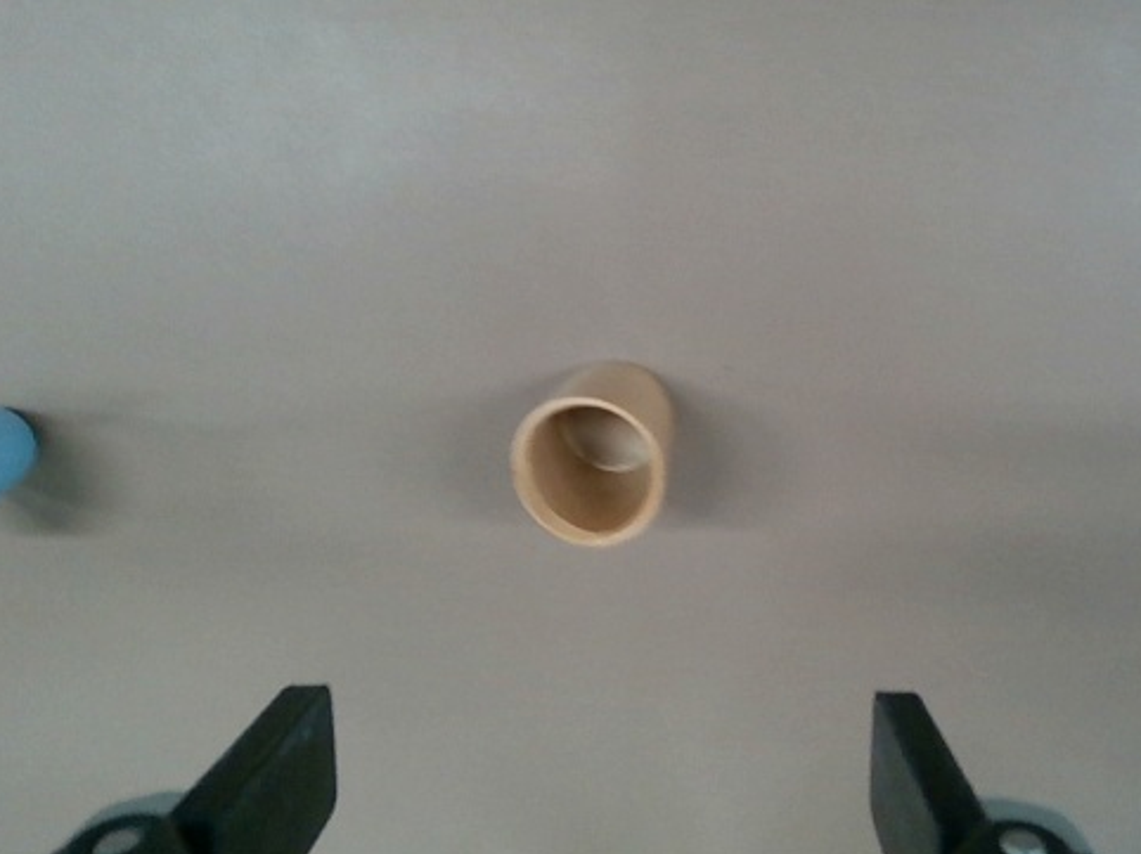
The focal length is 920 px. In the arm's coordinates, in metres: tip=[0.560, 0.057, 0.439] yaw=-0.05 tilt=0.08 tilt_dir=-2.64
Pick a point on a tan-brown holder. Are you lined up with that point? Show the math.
Tan-brown holder: at (590, 453)
Spot straight below the gripper: (694, 367)
Gap right in the image ≈ -0.065 m
Gap up in the image ≈ -0.052 m
Image right, in the arm's axes = (cos(yaw), sin(yaw)) = (cos(-0.05), sin(-0.05)) = (0.999, -0.050)
Image up, in the arm's axes = (-sin(yaw), cos(yaw)) = (0.050, 0.999)
Move = gap right · image right + gap up · image up = -0.065 · (0.999, -0.050) + (-0.052) · (0.050, 0.999) = (-0.068, -0.049) m
New position = tip + move = (0.560, 0.057) + (-0.068, -0.049) = (0.492, 0.008) m
Length of the move = √((-0.068)² + (-0.049)²) = 0.084 m
Lined up (within 0.02 m)? 0.084 ≥ 0.02, so no
